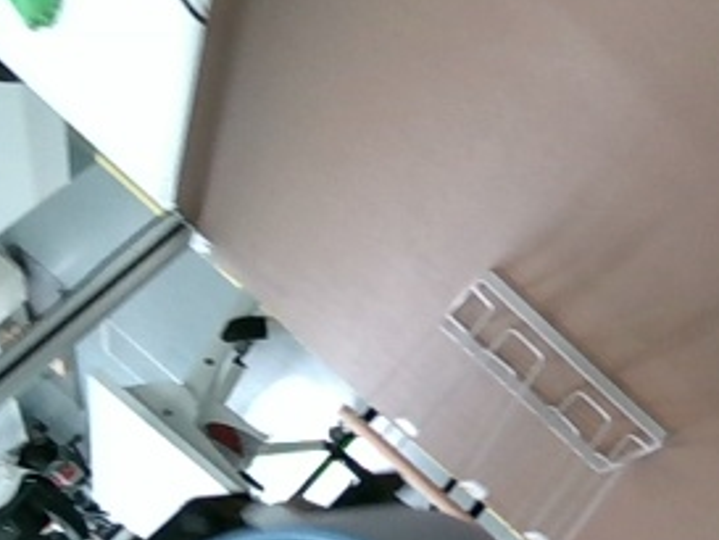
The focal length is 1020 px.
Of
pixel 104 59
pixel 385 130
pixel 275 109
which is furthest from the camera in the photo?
pixel 104 59

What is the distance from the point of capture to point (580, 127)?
2.354 ft

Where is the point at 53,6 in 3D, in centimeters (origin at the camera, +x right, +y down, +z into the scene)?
(-31.9, -28.1, 117.9)

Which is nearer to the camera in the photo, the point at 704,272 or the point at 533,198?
the point at 704,272

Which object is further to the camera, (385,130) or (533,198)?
(385,130)

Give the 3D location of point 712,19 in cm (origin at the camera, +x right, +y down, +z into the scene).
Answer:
(20.5, -14.7, 57.5)

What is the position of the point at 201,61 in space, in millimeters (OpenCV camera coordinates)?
(-148, -202, 1045)

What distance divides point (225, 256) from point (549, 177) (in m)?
0.659

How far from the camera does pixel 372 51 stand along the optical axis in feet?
2.740

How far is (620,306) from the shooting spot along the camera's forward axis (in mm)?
829

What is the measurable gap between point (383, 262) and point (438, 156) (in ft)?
0.724

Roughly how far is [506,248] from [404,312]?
0.251m

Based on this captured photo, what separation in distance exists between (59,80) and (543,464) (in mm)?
743

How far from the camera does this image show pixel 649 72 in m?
0.637

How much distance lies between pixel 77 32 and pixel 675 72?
77.5cm

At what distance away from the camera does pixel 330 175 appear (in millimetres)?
1025

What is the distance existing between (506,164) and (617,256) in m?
0.114

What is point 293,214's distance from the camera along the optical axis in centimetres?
114.3

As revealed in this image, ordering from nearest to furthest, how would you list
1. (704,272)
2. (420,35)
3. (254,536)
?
(254,536) → (704,272) → (420,35)

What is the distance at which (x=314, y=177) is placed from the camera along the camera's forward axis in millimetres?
1051

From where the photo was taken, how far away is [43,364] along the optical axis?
1286 millimetres

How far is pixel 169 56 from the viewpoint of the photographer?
108.9 centimetres
